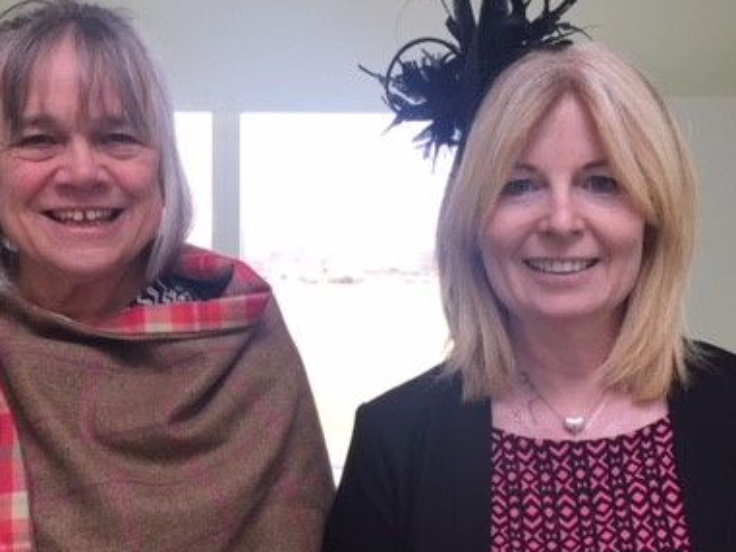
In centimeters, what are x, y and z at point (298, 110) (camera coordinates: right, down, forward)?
(-21, -49, 304)

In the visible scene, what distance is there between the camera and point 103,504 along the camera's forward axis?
3.43ft

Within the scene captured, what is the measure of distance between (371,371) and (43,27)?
7.49 feet

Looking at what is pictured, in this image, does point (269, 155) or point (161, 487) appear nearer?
point (161, 487)

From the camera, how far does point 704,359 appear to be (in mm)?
1156

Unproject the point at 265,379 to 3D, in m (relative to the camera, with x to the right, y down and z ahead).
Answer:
(-0.12, 0.12, 1.18)

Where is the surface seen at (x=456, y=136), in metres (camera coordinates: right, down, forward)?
(0.10, -0.17, 1.23)

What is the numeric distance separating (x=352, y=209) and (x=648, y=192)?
2211 mm

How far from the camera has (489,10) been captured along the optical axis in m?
1.20

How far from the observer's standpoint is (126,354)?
1138mm

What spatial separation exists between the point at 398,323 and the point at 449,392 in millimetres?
2145

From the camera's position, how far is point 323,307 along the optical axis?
10.7 feet

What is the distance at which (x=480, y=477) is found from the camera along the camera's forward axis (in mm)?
1067

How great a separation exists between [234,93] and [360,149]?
0.44m

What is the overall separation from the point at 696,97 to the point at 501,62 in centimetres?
218

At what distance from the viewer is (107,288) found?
116 cm

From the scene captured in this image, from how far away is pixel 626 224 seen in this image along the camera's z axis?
1.07 meters

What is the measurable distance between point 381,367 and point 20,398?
226 cm

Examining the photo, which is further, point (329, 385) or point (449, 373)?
point (329, 385)

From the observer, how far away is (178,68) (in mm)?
2922

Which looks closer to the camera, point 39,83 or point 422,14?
point 39,83
